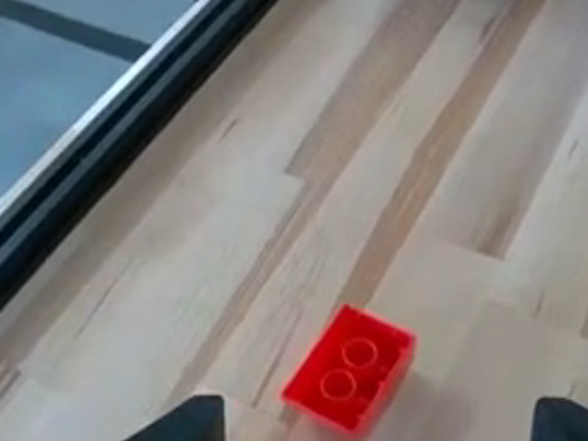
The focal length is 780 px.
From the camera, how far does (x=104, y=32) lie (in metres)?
1.995

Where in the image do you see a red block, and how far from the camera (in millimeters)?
(348, 369), 288 millimeters

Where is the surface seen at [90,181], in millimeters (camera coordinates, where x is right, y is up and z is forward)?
(-96, 17, 377)

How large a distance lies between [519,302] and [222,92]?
0.195 meters

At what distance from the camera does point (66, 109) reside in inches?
70.75

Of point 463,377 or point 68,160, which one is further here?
point 68,160

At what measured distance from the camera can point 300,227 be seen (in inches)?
14.22

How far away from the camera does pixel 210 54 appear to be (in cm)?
43.6

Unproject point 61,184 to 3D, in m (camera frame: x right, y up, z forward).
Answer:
(-0.106, 0.016, 0.364)

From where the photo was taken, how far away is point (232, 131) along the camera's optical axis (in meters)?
0.406

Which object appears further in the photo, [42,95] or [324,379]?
[42,95]

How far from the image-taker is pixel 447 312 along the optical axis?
1.069 feet

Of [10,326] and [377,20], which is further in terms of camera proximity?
[377,20]

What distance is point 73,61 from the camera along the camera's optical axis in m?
1.924

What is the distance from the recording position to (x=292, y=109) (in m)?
0.414

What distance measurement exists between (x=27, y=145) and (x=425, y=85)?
145.3 centimetres

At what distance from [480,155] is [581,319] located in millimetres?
102

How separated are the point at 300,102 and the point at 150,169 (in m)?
0.087
